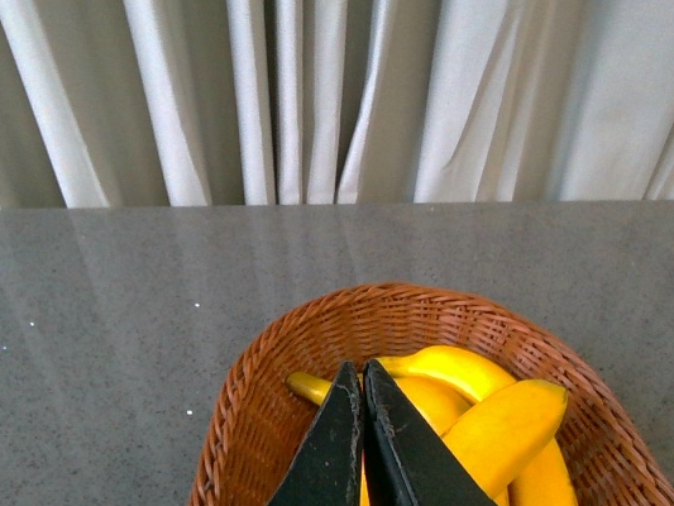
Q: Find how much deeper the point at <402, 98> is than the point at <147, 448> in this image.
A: about 9.7 inches
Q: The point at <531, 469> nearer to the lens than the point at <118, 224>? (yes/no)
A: yes
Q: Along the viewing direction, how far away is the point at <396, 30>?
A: about 21.4 inches
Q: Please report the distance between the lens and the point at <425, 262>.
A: about 21.7 inches
